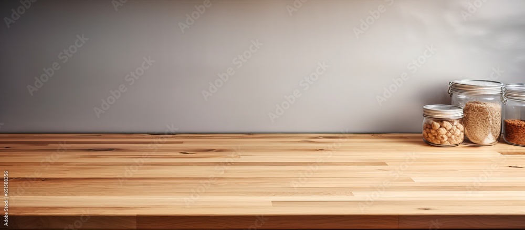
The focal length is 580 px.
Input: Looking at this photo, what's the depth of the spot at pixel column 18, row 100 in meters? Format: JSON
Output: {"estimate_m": 1.4}
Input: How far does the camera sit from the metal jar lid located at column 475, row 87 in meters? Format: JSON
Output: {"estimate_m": 1.3}
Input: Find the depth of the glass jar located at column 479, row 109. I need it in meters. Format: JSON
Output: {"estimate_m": 1.2}
